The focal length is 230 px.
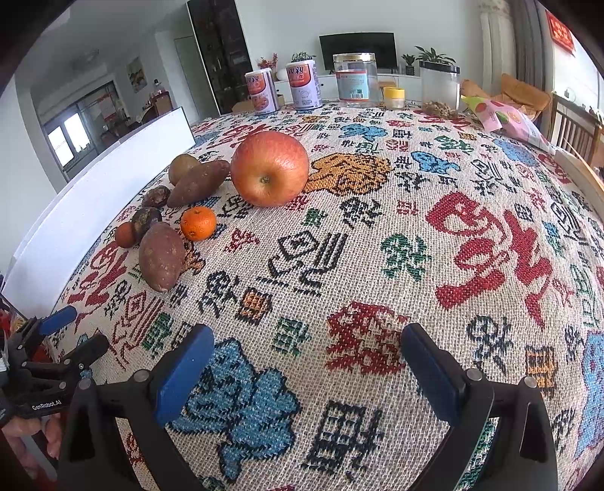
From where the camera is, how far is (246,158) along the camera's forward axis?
0.164 meters

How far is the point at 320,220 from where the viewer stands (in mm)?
182

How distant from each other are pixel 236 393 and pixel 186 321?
65 millimetres

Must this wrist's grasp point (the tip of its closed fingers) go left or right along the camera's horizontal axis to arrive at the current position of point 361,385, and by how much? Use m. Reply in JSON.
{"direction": "right", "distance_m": 0.026}

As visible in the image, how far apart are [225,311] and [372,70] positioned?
19.87 inches

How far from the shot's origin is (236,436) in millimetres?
89

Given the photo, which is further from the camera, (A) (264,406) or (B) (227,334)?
(B) (227,334)

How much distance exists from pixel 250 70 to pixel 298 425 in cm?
348.5

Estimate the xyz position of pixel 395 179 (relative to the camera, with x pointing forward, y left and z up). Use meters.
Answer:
(0.196, -0.083, 0.074)

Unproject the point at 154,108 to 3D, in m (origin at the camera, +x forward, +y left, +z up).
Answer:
(2.810, 2.677, 2.683)

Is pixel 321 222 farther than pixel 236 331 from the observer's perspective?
Yes

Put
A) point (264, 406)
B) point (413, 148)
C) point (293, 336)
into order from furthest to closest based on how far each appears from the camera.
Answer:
point (413, 148) > point (293, 336) > point (264, 406)

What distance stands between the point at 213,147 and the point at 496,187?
449mm

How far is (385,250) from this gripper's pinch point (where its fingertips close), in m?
0.071

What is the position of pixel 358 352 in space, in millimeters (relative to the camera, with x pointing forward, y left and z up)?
(110, -27, -48)

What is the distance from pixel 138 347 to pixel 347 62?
0.549 meters

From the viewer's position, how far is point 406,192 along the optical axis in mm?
185

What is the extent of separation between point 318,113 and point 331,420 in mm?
494

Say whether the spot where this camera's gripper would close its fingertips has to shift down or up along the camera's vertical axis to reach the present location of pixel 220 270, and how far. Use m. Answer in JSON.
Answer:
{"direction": "up", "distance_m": 0.028}

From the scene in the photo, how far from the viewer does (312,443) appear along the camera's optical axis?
0.084 meters

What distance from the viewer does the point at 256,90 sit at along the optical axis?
1.422 feet

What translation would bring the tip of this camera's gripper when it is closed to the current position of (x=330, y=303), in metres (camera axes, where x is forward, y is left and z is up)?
(0.003, -0.013, 0.011)

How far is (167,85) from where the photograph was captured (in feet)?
9.156

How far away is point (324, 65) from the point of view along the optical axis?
2.085 meters

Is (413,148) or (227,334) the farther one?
(413,148)

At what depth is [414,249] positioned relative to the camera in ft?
0.481

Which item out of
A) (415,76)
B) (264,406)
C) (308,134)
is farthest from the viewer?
(415,76)
